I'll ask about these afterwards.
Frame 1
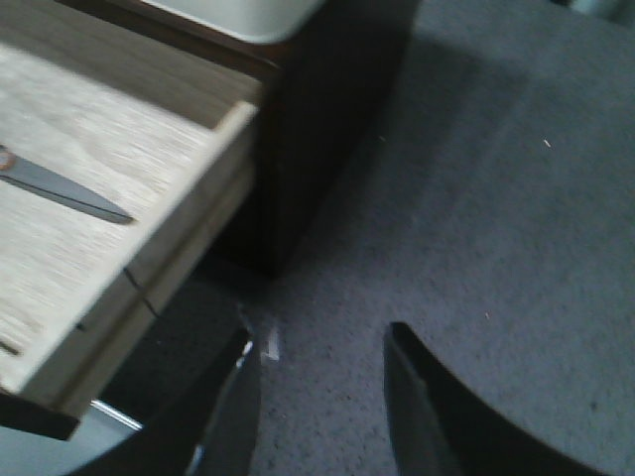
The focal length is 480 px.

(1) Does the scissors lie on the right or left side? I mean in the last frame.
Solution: Left
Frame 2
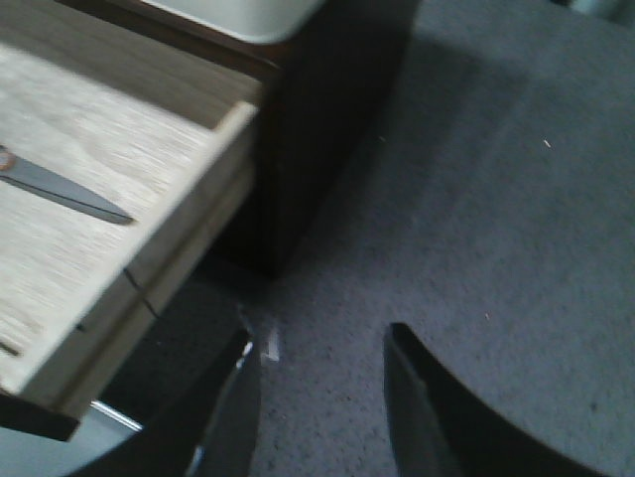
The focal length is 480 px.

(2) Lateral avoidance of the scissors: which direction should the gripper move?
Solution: Right
